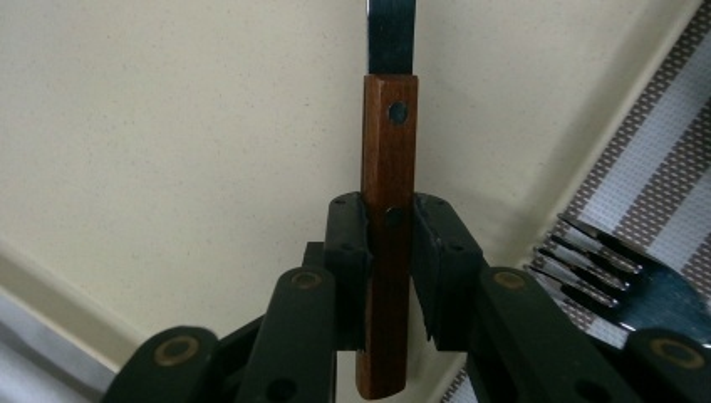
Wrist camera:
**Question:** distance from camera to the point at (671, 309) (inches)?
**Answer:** 4.4in

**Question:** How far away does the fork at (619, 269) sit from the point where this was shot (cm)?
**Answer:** 11.3cm

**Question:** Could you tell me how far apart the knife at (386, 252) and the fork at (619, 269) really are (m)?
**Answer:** 0.078m

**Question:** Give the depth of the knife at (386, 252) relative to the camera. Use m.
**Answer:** 0.091m

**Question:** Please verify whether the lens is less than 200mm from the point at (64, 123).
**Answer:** yes

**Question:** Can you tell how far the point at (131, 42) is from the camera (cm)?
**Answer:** 13.4cm

